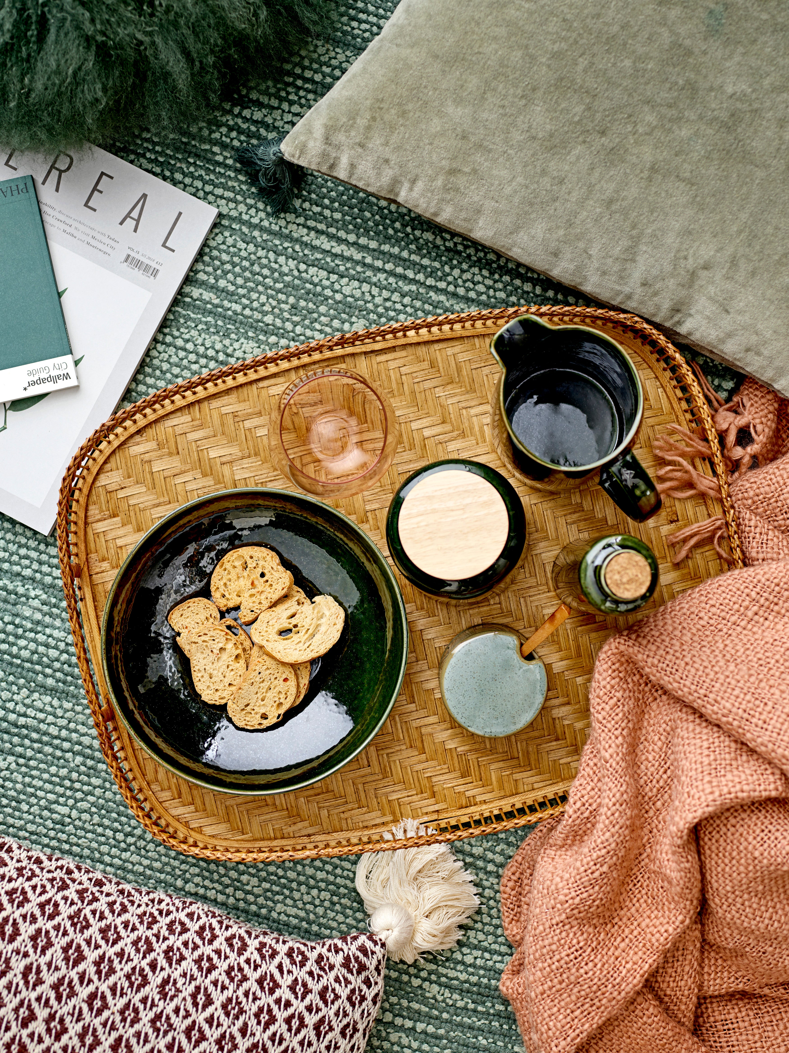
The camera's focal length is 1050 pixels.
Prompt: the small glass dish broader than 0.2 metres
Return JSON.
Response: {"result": false}

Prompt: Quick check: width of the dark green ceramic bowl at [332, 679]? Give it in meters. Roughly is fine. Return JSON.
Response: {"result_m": 0.21}

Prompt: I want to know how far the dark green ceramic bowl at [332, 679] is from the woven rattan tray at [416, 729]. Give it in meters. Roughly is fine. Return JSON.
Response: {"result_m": 0.07}

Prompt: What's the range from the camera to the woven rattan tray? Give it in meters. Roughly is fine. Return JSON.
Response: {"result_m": 0.74}

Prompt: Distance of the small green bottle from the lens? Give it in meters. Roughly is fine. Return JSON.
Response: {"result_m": 0.62}

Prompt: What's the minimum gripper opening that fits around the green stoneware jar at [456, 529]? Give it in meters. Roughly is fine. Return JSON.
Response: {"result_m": 0.09}

